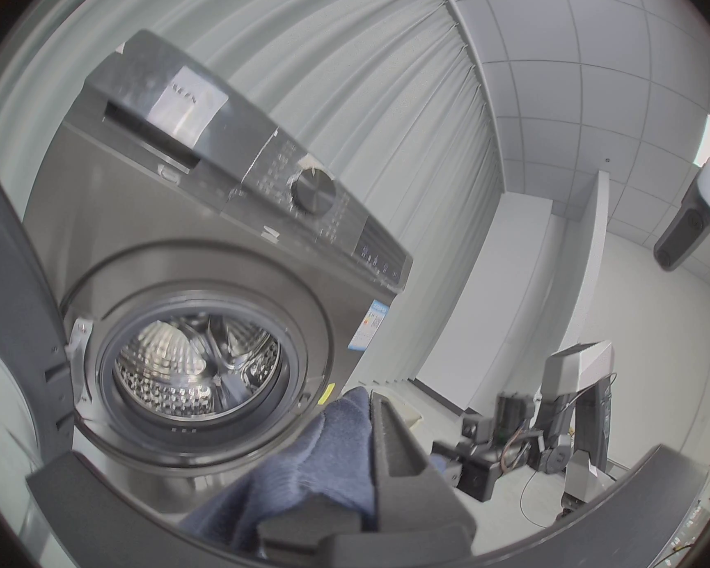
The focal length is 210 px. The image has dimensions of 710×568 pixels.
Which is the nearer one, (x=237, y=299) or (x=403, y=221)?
(x=237, y=299)

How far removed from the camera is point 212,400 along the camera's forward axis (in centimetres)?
47.2

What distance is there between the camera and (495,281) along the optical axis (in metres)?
2.280

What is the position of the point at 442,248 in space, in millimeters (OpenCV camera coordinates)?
(745, -309, 1729)

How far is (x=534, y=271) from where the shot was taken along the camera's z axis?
2115 mm

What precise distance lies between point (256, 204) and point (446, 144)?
1.650 meters

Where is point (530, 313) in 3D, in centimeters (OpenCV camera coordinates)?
(203.4, 34.3, 200.7)

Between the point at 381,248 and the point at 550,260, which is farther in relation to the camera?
the point at 550,260

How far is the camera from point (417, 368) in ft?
7.637

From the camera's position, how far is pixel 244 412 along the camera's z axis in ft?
1.270

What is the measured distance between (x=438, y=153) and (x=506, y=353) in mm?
2182

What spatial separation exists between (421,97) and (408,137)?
0.328 meters

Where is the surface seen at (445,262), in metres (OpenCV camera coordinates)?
(0.820, -0.197, 1.844)

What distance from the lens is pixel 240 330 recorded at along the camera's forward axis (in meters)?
0.594

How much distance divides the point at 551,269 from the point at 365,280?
290.3 centimetres

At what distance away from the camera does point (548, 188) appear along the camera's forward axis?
1982 mm

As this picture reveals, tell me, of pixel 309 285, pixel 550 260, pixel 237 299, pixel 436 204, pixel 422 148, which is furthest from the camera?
pixel 550 260

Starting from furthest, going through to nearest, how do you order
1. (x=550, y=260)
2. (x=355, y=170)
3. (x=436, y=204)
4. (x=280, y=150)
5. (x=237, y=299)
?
1. (x=550, y=260)
2. (x=436, y=204)
3. (x=355, y=170)
4. (x=237, y=299)
5. (x=280, y=150)

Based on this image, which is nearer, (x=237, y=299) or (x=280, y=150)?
(x=280, y=150)

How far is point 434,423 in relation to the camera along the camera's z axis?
163.4 cm

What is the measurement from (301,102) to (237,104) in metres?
0.723

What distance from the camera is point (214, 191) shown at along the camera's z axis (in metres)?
0.193

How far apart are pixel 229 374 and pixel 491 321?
2.542m
